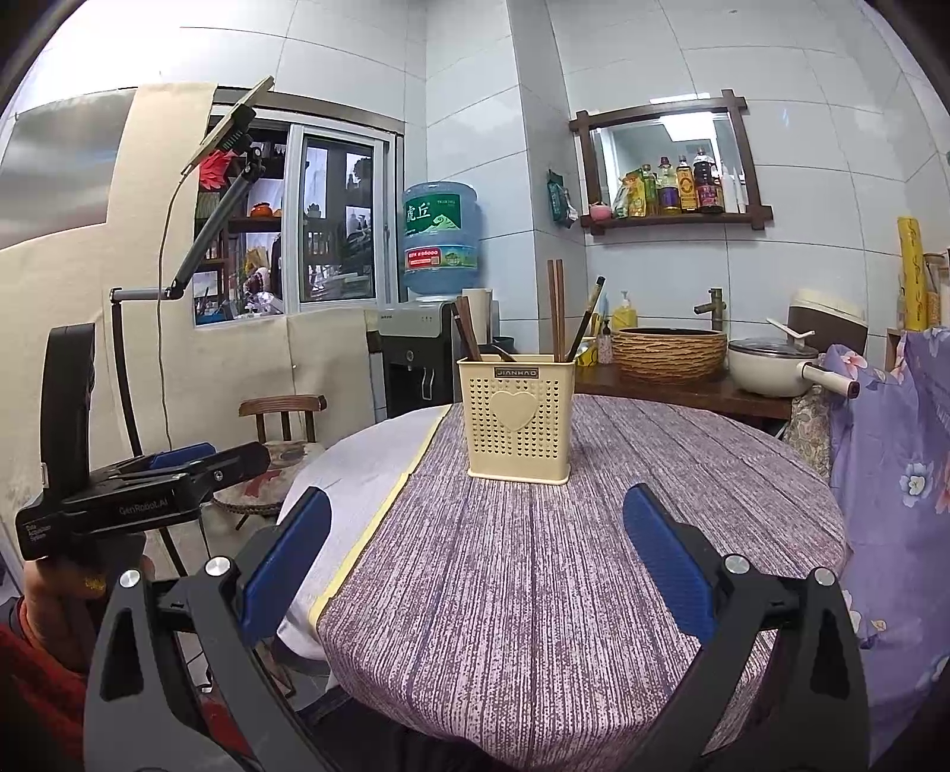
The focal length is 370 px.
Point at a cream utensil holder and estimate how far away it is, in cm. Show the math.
Position in the image: (516, 403)
Edges: (465, 419), (570, 419)
Span in the image = 570 − 465 = 105 px
Physical span ≈ 13.0 cm
Distance = focal length × physical span ÷ span in the image = 370 × 13.0 ÷ 105 = 45.8 cm
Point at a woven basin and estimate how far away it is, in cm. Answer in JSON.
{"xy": [645, 352], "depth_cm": 91.6}
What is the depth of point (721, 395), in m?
0.774
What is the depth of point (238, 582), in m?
0.062
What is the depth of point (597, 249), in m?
1.352
